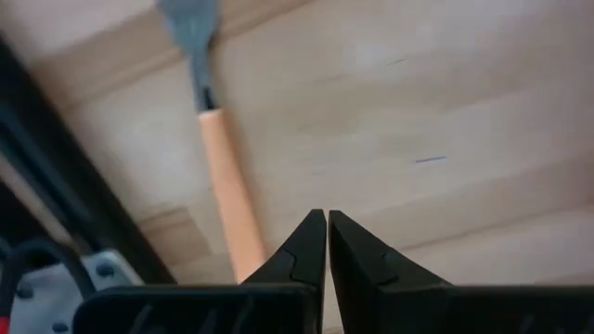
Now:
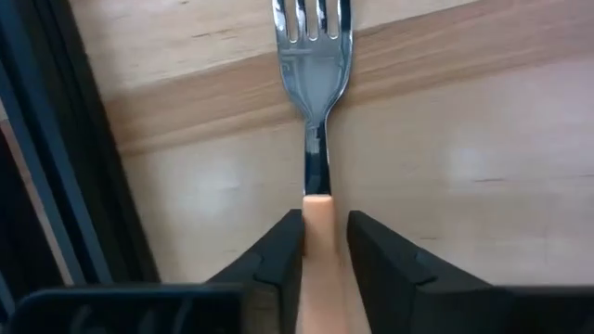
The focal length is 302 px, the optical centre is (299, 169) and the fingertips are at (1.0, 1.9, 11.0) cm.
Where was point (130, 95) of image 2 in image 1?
[52, 59]
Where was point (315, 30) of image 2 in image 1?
out of view
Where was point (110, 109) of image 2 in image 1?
[41, 75]
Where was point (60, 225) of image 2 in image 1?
[35, 182]
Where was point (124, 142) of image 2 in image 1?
[61, 101]
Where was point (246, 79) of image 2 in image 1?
[142, 31]
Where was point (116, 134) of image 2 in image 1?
[52, 95]
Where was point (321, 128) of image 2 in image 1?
[204, 61]
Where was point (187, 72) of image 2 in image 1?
[94, 31]
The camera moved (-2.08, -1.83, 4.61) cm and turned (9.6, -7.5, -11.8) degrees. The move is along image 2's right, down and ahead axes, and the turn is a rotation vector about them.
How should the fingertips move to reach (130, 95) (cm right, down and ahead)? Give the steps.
Same point in image 1: (52, 59)
Lens distortion: small
Without the rotation = (52, 59) rotated by (-9.6, 7.5, 11.8) degrees = (141, 82)
Parallax in y = 82 - 95 = -13 px
Pixels from centre = 82 - 169 = -87 px
Depth = (focal length · move down - pixels from centre · move ahead) / parallax = (302 · (-1.83) - (-87) · 4.61) / (-13) = (-552.66 - (-401.07)) / (-13) = -151.59 / (-13) = 11.7 cm
Right of the camera = (x - centre x) · depth / focal length = (130 - 299) · 11.7 / 302 = -6.5 cm
Down from the camera = (y - centre y) · depth / focal length = (95 - 169) · 11.7 / 302 = -2.9 cm
From the fingertips = (right, down, depth) - fingertips = (-6.5, -2.9, 11.7) - (1.0, 1.9, 11.0) = (-7.5, -4.8, 0.7) cm
Would closing now pinch that exact spot? no
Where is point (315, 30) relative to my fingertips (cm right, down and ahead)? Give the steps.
Same point in image 1: out of view, so can't triangulate
Depth ≈ 9.1 cm
Right of the camera = (x - centre x) · depth / focal length = (315 - 299) · 9.1 / 302 = 0.5 cm
Down from the camera = (y - centre y) · depth / focal length = (30 - 169) · 9.1 / 302 = -4.2 cm
From the fingertips = (right, down, depth) - fingertips = (0.5, -4.2, 9.1) - (1.0, 1.9, 11.0) = (-0.5, -6.1, -1.9) cm
Would closing now pinch that exact spot? no
